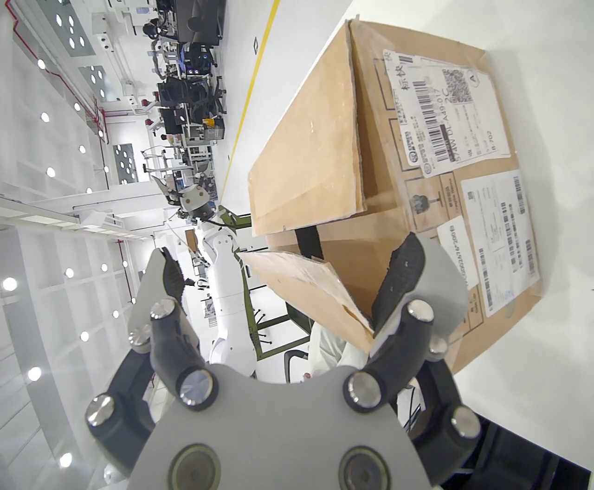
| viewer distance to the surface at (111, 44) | 4138 mm |
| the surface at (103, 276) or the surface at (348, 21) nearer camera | the surface at (348, 21) |
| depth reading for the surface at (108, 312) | 5271 mm |
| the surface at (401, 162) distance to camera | 129 mm |
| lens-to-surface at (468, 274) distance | 145 mm |
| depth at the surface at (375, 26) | 126 mm |
